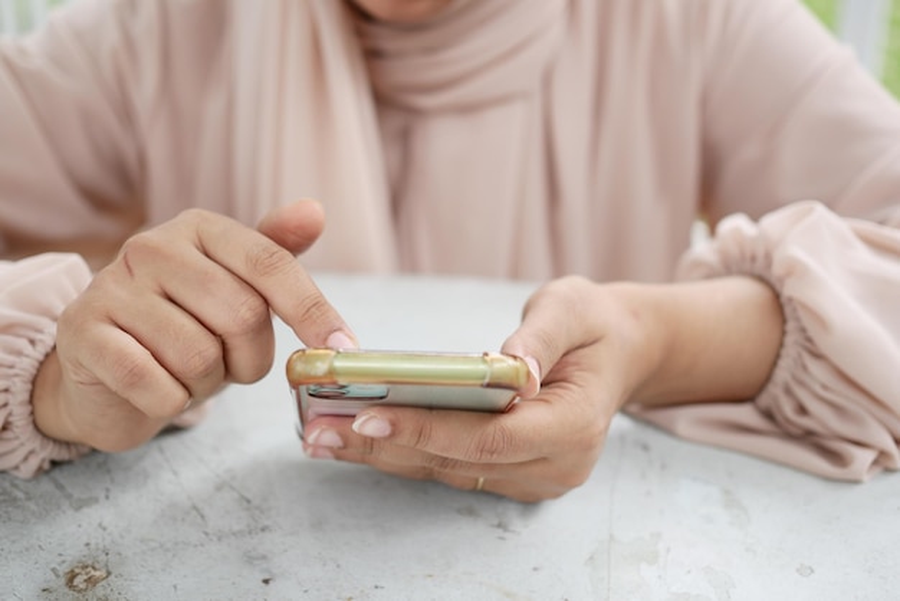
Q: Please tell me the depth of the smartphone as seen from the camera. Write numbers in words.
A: forty centimetres
